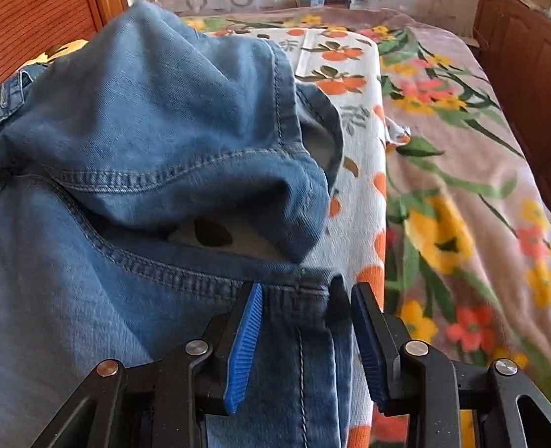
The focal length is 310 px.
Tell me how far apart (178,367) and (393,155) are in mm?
584

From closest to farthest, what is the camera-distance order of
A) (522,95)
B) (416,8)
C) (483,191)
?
(483,191) < (522,95) < (416,8)

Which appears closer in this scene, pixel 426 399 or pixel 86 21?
pixel 426 399

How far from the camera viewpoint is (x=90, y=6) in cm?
92.2

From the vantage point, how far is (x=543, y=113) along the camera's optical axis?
0.92 metres

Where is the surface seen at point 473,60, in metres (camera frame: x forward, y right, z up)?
(0.884, 0.723, 0.612)

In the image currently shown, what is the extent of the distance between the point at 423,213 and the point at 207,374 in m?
0.48

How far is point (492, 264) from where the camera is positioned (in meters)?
0.40

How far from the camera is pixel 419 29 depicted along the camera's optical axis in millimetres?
1047

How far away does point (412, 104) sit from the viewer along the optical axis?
69.7cm

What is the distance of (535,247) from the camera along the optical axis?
15.79 inches

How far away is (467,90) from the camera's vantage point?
2.436 feet

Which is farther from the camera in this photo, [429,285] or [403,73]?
[403,73]

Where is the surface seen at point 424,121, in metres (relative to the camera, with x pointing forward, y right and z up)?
(0.648, 0.342, 0.240)

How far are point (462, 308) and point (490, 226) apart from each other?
0.568 ft

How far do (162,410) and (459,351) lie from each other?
0.39m

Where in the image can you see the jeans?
[109,153]

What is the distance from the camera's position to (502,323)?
34.1cm

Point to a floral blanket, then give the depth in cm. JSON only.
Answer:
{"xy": [457, 183], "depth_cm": 51.3}
